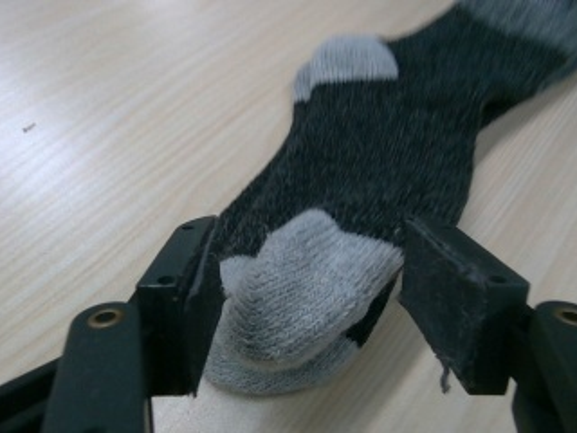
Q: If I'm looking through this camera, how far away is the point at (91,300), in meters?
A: Approx. 0.182 meters
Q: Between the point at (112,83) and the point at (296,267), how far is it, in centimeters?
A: Approx. 21.2 centimeters
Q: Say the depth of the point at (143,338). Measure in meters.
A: Approx. 0.065 meters
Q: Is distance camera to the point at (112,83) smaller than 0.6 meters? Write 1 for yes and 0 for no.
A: 1
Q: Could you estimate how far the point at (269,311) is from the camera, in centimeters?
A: Approx. 13.5 centimeters
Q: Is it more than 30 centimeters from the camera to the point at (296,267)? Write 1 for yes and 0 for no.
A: 0
